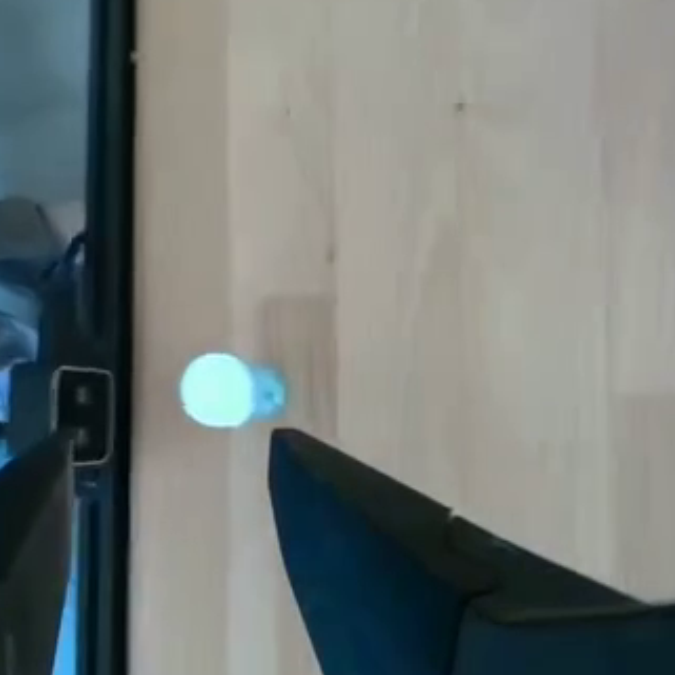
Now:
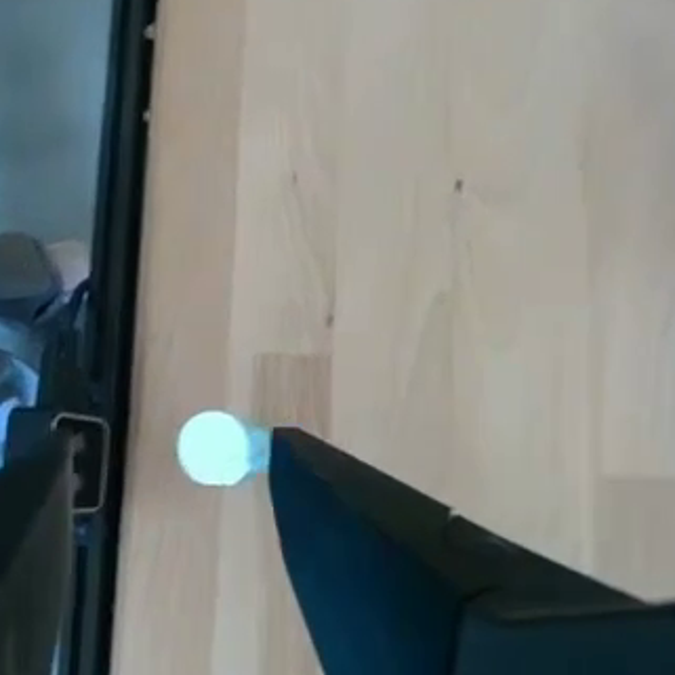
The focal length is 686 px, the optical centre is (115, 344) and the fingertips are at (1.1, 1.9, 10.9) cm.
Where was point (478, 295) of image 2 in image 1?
[484, 219]
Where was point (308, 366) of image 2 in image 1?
[311, 305]
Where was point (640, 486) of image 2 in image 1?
[657, 402]
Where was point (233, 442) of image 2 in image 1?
[238, 384]
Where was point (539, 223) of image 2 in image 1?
[546, 139]
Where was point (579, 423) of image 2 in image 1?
[593, 343]
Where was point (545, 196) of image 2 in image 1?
[552, 110]
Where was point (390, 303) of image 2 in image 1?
[392, 234]
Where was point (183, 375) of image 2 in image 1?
[184, 318]
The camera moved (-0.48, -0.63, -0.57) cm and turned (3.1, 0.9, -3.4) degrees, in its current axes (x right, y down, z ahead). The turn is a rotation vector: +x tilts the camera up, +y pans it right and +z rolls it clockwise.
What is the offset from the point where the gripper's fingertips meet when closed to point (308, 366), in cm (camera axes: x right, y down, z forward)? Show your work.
Same point in image 1: (311, 305)
Lens distortion: small, but the shift is too small to rely on once the turn is undone
Depth ≈ 29.8 cm
Right of the camera = (x - centre x) × depth / focal length = (308 - 115) × 29.8 / 686 = 8.4 cm
Down from the camera = (y - centre y) × depth / focal length = (366 - 344) × 29.8 / 686 = 1.0 cm
From the fingertips = (right, down, depth) - fingertips = (8.4, 1.0, 29.8) - (1.1, 1.9, 10.9) = (7.3, -0.9, 18.9) cm
Between the fingers? no
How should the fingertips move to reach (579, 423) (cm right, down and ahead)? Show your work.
Same point in image 1: (593, 343)
Lens distortion: small, but the shift is too small to rely on once the turn is undone
Depth ≈ 24.9 cm
Right of the camera ≈ 17.1 cm
Down from the camera ≈ 2.9 cm
From the fingertips = (right, down, depth) - fingertips = (17.1, 2.9, 24.9) - (1.1, 1.9, 10.9) = (16.0, 1.0, 14.0) cm
Between the fingers? no
